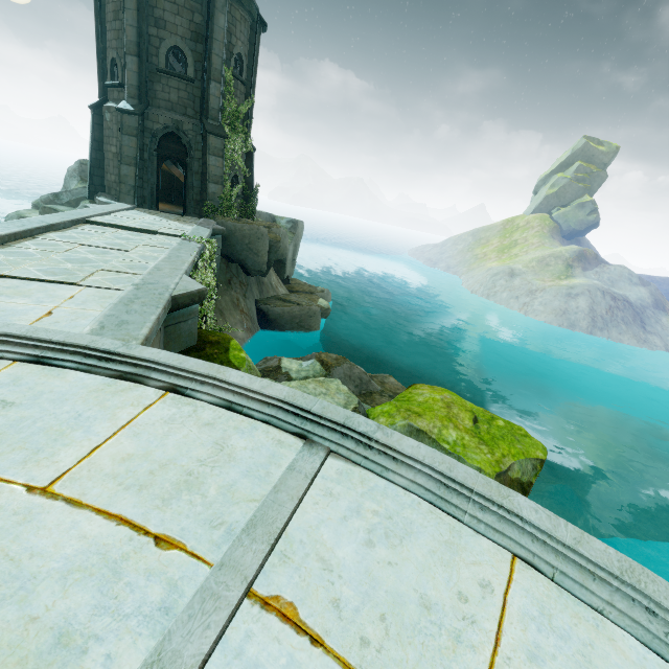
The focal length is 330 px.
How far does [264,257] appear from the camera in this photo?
1722cm

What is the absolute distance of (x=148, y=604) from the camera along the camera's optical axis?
167 centimetres

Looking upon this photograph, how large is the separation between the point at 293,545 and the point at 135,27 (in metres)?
19.3

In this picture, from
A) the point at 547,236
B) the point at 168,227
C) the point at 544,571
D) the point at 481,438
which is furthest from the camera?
the point at 547,236

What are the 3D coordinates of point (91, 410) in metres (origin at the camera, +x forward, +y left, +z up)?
(2.85, 2.07, -0.64)

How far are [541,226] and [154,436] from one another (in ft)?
216

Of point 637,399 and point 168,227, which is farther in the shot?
point 637,399

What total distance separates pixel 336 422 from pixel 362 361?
28.3m

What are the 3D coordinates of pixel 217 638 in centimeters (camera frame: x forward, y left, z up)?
(158, 55, -144)

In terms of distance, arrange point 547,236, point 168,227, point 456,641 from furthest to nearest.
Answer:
point 547,236, point 168,227, point 456,641

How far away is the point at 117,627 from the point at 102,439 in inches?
54.8

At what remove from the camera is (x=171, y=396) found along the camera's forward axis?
323 cm

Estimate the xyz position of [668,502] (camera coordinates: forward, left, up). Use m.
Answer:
(20.98, -20.95, -10.52)

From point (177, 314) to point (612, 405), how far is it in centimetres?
3440

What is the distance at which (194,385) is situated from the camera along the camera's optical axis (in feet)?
11.0

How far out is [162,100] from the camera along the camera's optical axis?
1468 centimetres

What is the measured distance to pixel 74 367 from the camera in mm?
3293

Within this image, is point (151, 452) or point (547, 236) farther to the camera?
point (547, 236)

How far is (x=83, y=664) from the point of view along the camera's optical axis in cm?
143

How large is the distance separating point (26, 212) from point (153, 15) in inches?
407

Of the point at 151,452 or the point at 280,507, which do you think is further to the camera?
the point at 151,452

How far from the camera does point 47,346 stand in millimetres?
3367

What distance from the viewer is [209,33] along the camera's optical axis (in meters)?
14.2
